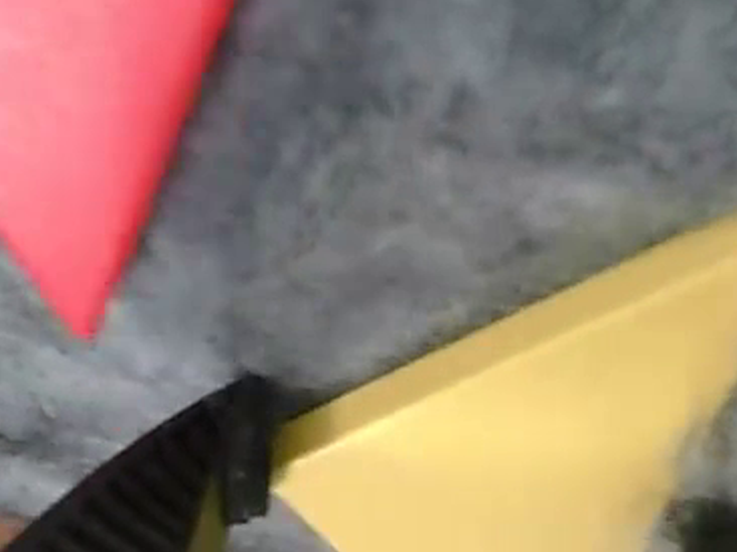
- the surface at (17,478) z distance from camera: 12.5 cm
- measured depth of the surface at (127,89): 8.4 cm
- estimated depth of the surface at (323,264): 10.1 cm
- the surface at (323,264) to the surface at (586,371) dist: 3.2 cm
- camera-to-surface at (697,248) distance: 9.4 cm
- depth reading for the surface at (456,15): 8.2 cm
- distance from camera to the surface at (586,371): 10.2 cm
